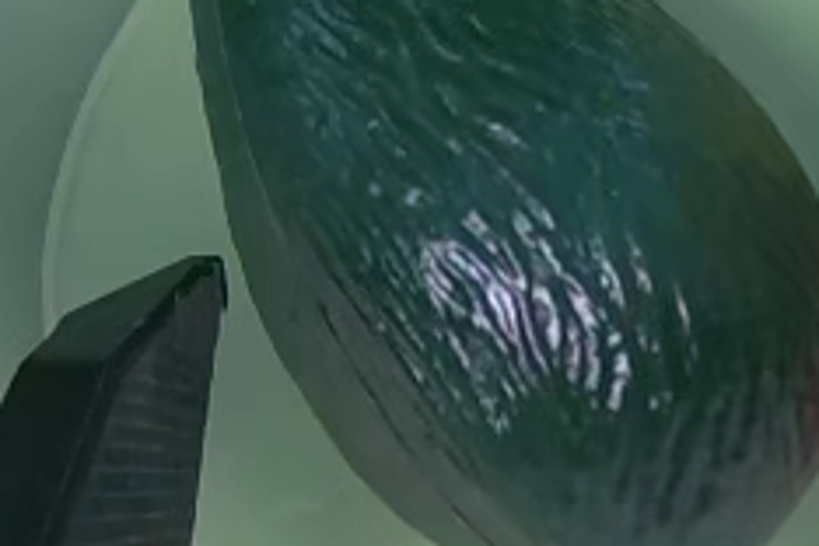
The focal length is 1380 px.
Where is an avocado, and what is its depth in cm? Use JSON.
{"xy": [505, 288], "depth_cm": 13.1}
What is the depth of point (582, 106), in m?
0.136
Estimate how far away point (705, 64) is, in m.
0.149
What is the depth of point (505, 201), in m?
0.131
